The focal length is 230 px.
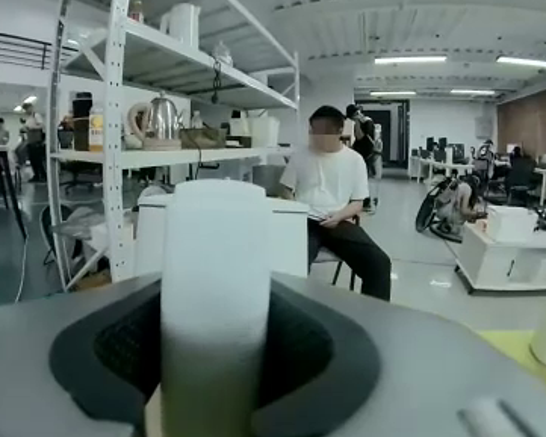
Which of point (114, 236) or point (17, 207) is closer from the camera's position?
point (114, 236)

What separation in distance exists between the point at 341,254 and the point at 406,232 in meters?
2.014

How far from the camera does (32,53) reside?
263.7 cm

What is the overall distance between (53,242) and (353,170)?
6.399 feet

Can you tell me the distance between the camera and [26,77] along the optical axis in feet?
9.090

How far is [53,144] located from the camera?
693 mm

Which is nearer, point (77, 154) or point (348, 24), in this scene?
point (77, 154)

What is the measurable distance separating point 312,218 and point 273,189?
569 mm

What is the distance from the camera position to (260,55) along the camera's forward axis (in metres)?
1.687

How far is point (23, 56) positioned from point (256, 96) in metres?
6.427

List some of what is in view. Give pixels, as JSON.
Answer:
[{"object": "handle", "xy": [212, 295]}]

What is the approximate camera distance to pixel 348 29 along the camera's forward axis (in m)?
2.826

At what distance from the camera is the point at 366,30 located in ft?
9.340

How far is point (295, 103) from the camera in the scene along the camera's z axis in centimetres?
207.4

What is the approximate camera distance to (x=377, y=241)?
2.675 meters

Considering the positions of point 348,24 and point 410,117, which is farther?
point 410,117

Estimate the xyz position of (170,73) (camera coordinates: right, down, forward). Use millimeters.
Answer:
(-511, -734, 931)

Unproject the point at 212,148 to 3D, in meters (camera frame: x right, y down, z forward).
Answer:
(-0.276, -0.318, 1.000)
